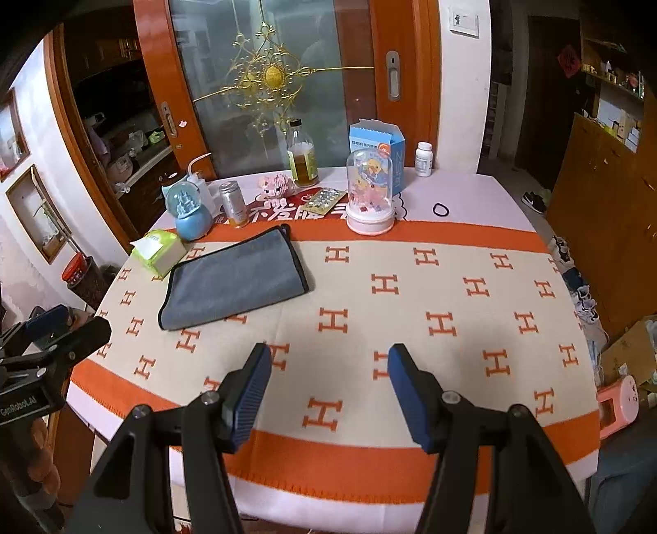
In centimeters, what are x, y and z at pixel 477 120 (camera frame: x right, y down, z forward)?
(45.3, -49.9, 55.3)

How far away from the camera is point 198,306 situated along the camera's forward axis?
1.379 ft

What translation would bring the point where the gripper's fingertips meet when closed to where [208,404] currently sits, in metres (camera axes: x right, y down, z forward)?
(-0.045, 0.008, -0.054)

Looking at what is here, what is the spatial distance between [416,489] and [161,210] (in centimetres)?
193.4

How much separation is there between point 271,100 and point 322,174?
0.303 meters

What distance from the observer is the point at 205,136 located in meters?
0.711

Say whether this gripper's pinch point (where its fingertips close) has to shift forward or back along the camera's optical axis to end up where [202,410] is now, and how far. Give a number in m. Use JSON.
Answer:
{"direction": "back", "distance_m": 0.057}

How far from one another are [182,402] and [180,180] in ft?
1.934

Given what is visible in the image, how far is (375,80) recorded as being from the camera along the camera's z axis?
545 millimetres

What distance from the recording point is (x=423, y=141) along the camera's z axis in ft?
2.121

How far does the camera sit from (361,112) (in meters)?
0.644

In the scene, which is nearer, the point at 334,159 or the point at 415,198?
the point at 415,198

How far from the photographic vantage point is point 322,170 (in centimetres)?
74.1

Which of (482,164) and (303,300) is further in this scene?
(482,164)

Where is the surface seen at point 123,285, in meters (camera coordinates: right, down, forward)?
(-0.561, 0.007, 0.512)

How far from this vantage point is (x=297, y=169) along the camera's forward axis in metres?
0.630

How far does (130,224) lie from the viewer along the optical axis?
3.659 ft

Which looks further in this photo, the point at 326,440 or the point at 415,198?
the point at 415,198

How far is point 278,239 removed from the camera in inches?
19.78

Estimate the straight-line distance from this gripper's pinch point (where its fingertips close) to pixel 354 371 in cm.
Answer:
23.1

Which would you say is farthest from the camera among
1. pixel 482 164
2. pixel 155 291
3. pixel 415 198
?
pixel 482 164

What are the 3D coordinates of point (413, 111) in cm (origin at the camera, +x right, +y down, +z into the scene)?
(24.8, -50.5, 58.7)

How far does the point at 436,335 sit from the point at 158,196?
1841 mm

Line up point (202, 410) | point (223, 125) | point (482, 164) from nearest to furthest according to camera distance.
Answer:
point (202, 410) → point (223, 125) → point (482, 164)

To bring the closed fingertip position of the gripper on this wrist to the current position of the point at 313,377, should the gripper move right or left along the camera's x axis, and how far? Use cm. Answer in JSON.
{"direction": "left", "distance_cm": 2.4}

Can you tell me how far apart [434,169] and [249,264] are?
63.2 cm

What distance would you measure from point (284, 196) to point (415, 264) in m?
0.386
